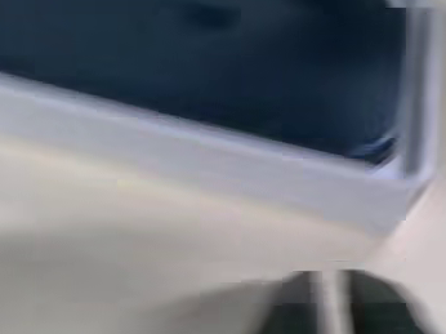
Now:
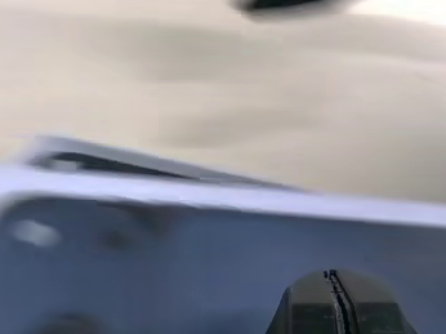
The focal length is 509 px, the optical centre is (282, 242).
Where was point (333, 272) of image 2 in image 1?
on the gripper
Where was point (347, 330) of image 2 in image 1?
on the gripper
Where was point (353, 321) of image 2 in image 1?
on the gripper
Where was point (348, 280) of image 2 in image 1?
on the gripper
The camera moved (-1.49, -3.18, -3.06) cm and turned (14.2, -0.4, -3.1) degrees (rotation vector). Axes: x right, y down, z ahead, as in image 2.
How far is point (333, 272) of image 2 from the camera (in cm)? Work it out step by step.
Same point in image 1: it moves with the camera, so can't triangulate
Estimated depth ≈ 8.8 cm
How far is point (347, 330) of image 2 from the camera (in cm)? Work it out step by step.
Same point in image 1: it moves with the camera, so can't triangulate
Estimated depth ≈ 7.3 cm
